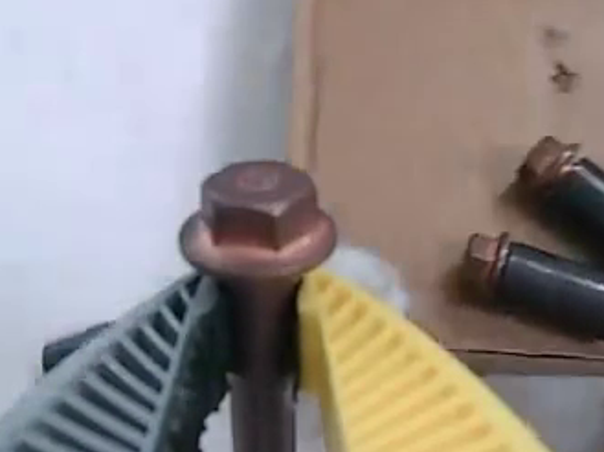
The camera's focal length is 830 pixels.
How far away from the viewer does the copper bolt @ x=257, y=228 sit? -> 4.3 in
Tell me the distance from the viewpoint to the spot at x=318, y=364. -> 4.5 in
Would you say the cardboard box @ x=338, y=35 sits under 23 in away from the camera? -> yes
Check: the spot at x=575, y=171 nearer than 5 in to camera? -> no
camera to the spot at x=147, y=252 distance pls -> 9.9 in
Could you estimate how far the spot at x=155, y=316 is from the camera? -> 4.5 in
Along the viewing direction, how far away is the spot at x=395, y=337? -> 4.3 in
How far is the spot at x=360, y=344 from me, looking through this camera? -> 4.3 in
